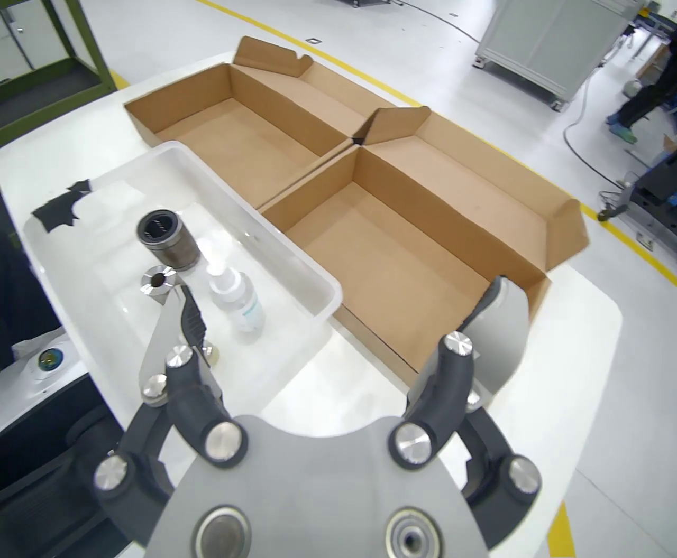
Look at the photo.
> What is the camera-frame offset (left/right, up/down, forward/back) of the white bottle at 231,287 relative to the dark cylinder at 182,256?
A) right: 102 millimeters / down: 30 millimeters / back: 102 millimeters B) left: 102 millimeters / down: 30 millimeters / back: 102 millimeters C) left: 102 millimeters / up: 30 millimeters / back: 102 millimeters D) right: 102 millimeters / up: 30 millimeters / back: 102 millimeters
A
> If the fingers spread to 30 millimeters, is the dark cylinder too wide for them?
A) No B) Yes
B
